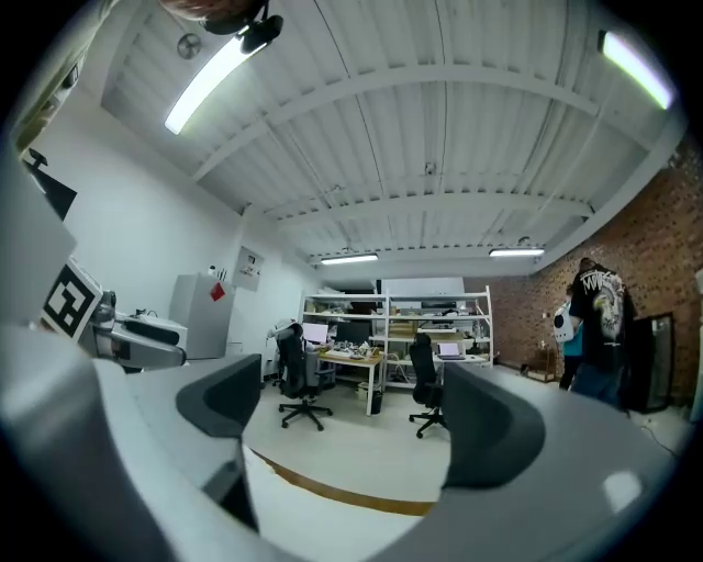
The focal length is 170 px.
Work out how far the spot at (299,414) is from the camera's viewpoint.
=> 1.41 m
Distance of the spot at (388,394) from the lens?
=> 2.01 m
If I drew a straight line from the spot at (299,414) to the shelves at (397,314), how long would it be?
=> 1.91 m
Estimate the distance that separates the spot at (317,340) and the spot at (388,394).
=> 1.28 m
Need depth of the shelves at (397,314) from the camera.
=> 2.56 m
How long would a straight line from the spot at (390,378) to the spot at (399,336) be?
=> 0.68 m
